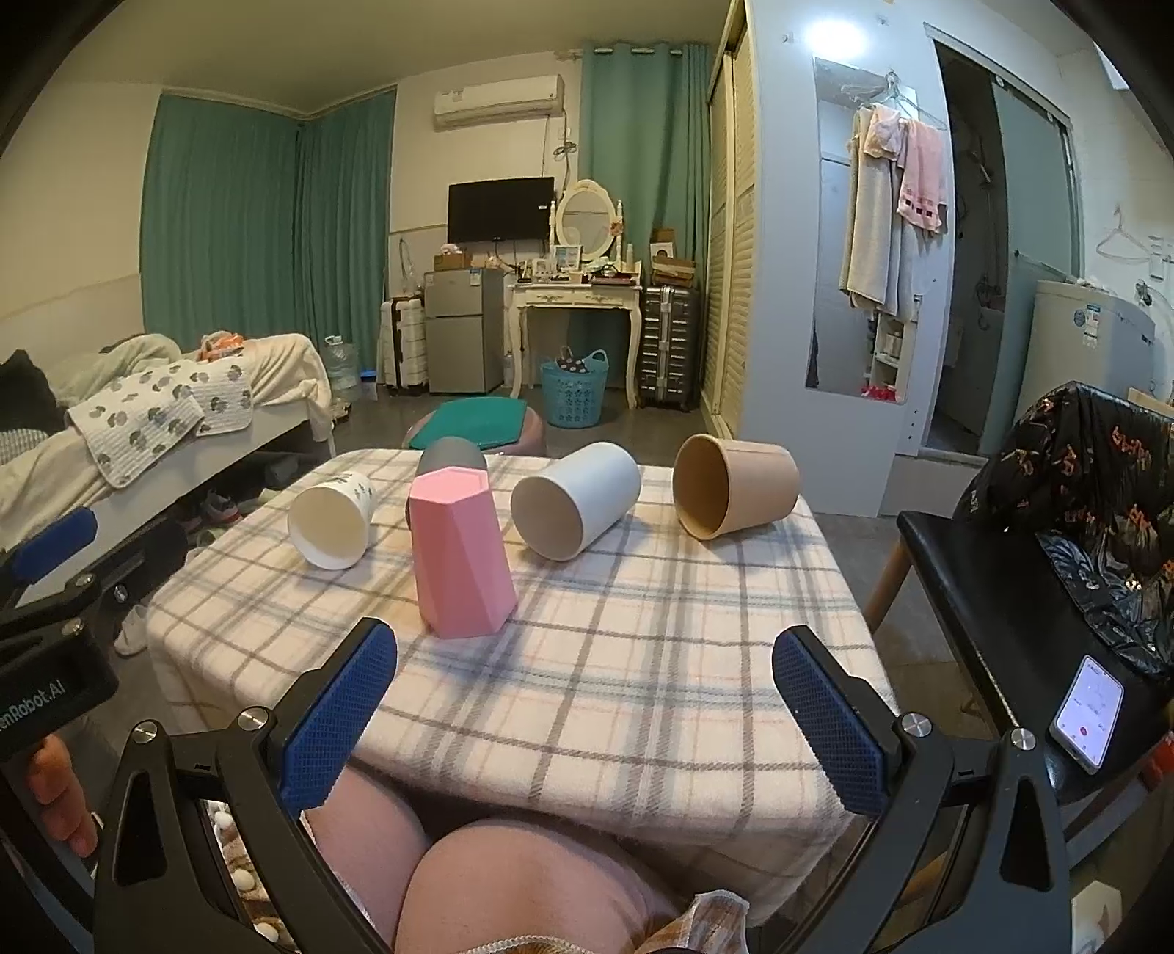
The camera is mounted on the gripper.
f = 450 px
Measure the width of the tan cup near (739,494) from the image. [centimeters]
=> 7.3 centimeters.
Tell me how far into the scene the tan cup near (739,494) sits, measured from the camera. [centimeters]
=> 34.3 centimeters.
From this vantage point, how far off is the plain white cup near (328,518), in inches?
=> 12.6 inches.
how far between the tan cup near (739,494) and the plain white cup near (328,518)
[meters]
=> 0.328 meters.
